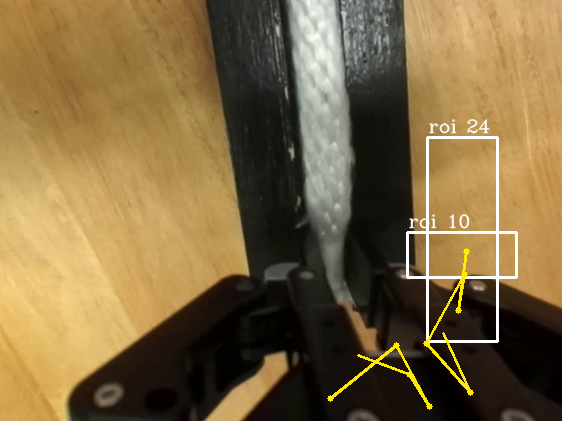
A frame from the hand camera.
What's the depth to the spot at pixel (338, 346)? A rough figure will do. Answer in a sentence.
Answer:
It's 9 centimeters away.
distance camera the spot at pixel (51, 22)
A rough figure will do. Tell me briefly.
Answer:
Somewhere near 20 centimeters.
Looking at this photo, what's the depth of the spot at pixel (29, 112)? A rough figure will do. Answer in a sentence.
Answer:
I'd say 22 centimeters.
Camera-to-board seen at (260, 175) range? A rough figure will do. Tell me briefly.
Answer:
16 centimeters from the camera.
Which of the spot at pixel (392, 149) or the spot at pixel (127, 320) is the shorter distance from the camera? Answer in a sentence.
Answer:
Pretty sure it's the spot at pixel (392, 149).
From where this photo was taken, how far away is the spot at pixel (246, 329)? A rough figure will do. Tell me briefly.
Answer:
About 12 centimeters.
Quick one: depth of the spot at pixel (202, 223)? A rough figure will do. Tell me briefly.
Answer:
23 centimeters from the camera.
